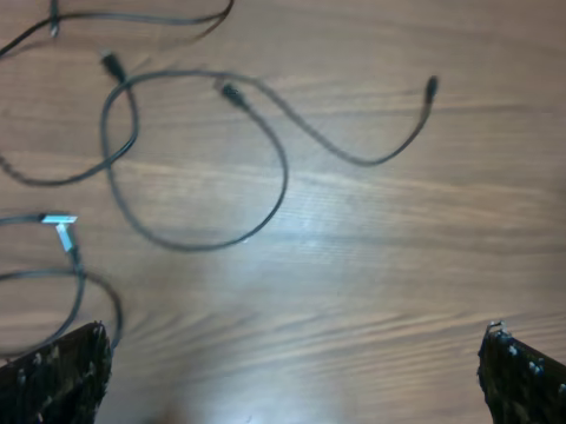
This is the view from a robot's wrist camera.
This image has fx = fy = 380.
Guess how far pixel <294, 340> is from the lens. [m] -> 0.427 m
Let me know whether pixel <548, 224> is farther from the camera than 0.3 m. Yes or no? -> yes
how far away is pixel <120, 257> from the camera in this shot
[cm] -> 41.0 cm
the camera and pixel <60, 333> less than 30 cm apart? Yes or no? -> no
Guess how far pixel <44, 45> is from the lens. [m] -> 0.424 m
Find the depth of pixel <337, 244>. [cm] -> 44.7 cm
